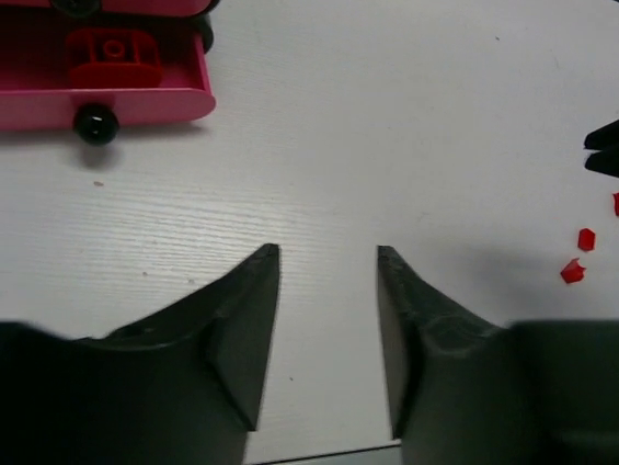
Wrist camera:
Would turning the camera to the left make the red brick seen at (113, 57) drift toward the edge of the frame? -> No.
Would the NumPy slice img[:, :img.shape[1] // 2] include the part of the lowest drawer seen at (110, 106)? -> Yes.
